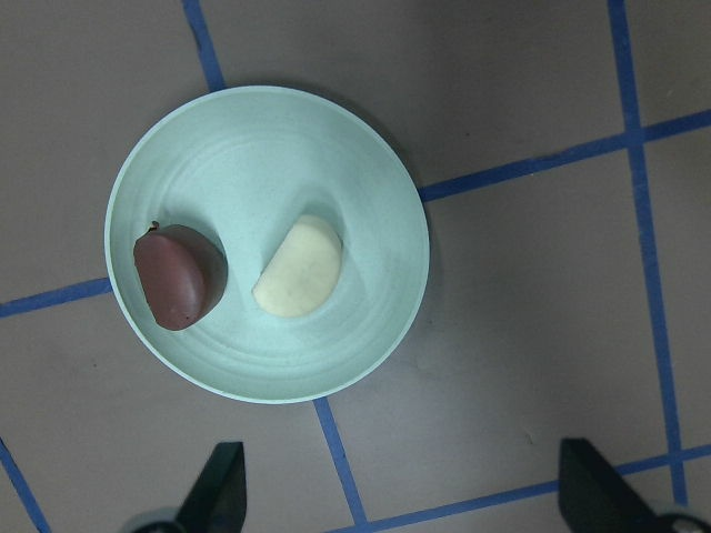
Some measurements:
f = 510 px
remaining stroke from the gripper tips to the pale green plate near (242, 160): 17.5 centimeters
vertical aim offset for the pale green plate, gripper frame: 10.8 centimeters up
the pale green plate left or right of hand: left
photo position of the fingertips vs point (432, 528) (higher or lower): higher
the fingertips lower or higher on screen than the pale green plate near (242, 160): lower
